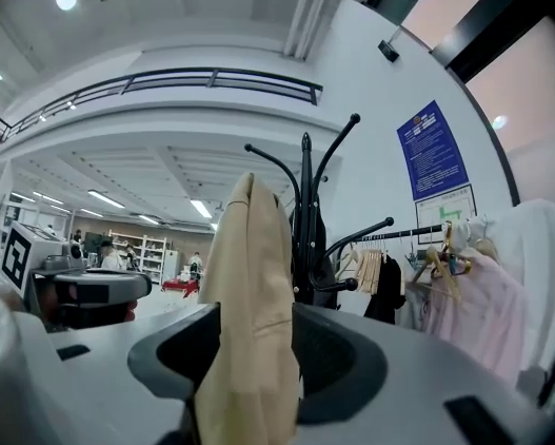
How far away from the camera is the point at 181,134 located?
1.13m

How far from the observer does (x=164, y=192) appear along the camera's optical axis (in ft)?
9.55

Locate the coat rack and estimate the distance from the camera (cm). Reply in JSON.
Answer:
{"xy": [306, 216], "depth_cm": 36.9}

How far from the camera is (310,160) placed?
0.41m

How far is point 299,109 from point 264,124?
36.2cm

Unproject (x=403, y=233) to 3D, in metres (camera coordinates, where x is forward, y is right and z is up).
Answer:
(0.600, 0.543, -0.044)

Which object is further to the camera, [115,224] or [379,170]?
[115,224]

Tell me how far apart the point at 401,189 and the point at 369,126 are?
0.60 meters

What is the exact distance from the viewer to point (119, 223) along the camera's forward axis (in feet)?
13.10

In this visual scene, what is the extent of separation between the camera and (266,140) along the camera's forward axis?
126.8 centimetres

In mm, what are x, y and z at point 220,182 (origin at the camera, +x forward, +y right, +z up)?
(2647, -994, 705)

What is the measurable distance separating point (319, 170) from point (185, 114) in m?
1.45

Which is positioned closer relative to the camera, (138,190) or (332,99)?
(332,99)

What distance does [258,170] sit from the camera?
2.25 m

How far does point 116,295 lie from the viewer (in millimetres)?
103

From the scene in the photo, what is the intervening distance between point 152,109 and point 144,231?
15.650ft

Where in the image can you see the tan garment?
[253, 302]

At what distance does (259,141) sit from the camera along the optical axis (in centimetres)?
128.0

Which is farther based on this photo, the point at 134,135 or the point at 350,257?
the point at 134,135
